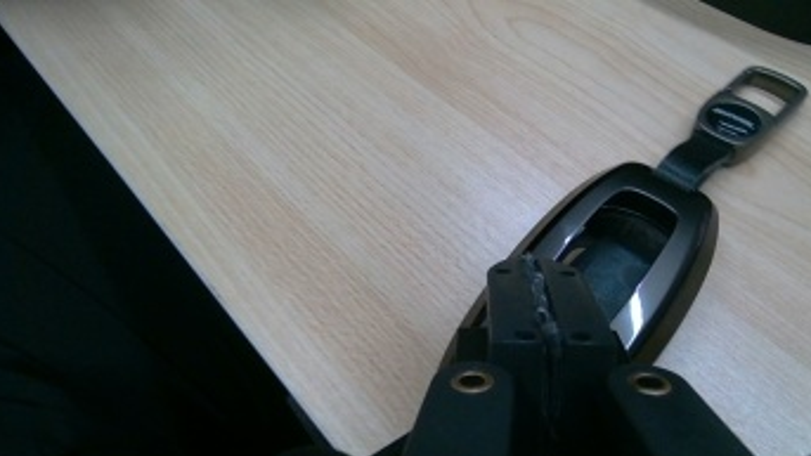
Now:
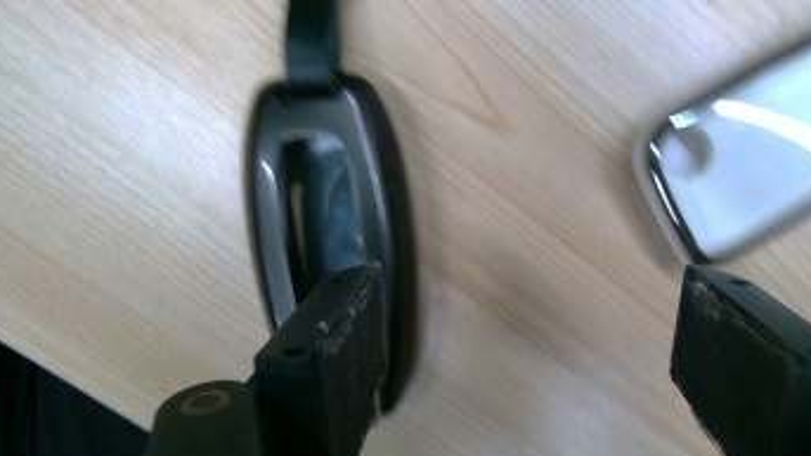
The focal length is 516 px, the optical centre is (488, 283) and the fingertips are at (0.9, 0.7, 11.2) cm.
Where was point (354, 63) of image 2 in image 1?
[713, 193]
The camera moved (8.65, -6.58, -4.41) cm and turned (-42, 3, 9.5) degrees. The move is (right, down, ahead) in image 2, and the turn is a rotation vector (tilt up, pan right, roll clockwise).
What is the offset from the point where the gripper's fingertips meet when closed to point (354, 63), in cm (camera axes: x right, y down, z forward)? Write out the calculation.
Same point in image 1: (713, 193)
Lens distortion: small
Without the rotation = (713, 193) rotated by (42, -3, -9.5) degrees = (738, -434)
Disparity in y = -434 - 63 = -497 px
Pixels from centre = -434 - 283 = -717 px
Depth = (focal length · move down - pixels from centre · move ahead) / disparity = (516 · (-6.58) - (-717) · (-4.41)) / (-497) = (-3395.28 - 3161.97) / (-497) = -6557.25 / (-497) = 13.2 cm
Right of the camera = (x - centre x) · depth / focal length = (354 - 488) · 13.2 / 516 = -3.4 cm
Down from the camera = (y - centre y) · depth / focal length = (63 - 283) · 13.2 / 516 = -5.6 cm
From the fingertips = (right, down, depth) - fingertips = (-3.4, -5.6, 13.2) - (0.9, 0.7, 11.2) = (-4.3, -6.3, 2.0) cm
Between the fingers? no
